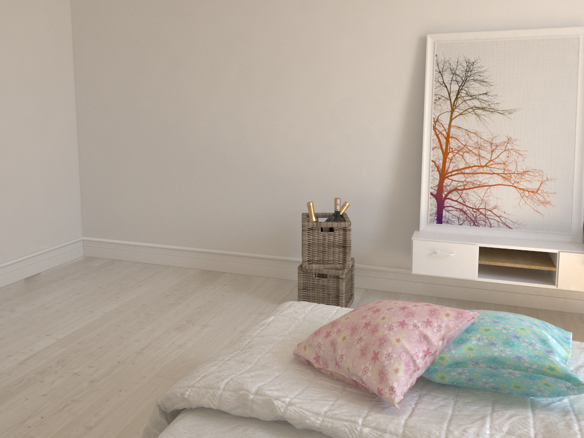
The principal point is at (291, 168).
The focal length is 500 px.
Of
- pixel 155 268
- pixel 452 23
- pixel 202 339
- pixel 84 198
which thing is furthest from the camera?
pixel 84 198

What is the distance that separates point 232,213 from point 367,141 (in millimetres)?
1091

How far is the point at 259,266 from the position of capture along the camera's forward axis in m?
3.53

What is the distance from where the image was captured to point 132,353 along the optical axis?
2430 millimetres

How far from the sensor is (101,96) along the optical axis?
383 centimetres

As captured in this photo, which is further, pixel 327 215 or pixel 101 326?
pixel 327 215

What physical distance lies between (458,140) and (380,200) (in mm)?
617

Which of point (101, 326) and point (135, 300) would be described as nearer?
point (101, 326)

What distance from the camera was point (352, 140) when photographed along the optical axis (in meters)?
3.23

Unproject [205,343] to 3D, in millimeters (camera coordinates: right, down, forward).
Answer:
(-438, 880, 2535)

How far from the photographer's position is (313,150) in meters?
3.32

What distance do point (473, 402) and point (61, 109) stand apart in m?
3.53

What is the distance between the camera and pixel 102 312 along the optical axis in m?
2.92

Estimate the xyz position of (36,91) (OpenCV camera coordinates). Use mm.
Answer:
(-1807, -544, 3562)

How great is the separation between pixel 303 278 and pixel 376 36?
5.01 ft

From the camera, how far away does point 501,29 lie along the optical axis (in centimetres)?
287

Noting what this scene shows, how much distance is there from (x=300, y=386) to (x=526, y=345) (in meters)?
0.53

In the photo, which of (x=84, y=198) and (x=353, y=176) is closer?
(x=353, y=176)

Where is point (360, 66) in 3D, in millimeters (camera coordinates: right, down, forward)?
(431, -639, 3155)

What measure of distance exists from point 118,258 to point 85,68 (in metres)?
1.49

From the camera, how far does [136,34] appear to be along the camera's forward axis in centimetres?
367

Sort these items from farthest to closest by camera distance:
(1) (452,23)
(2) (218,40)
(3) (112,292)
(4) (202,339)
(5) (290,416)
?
(2) (218,40) → (3) (112,292) → (1) (452,23) → (4) (202,339) → (5) (290,416)

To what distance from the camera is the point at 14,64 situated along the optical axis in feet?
11.1
